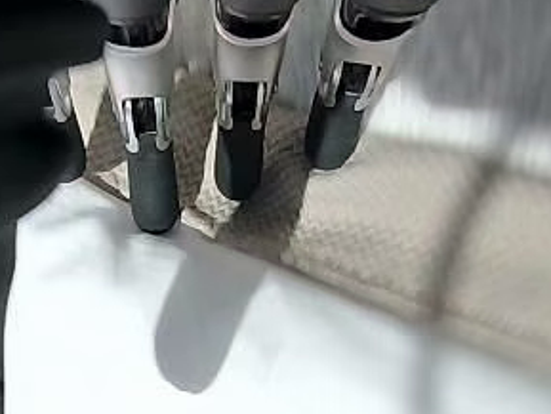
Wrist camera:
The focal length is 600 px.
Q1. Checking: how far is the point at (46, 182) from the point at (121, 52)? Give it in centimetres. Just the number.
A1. 9.5

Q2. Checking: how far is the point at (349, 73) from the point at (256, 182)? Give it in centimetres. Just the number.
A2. 4.2

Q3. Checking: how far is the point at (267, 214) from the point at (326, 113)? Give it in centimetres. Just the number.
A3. 3.3

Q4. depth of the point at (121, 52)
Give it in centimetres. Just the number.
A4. 14.5

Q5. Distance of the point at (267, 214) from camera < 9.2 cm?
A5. no

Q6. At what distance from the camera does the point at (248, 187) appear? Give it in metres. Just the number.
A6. 0.184

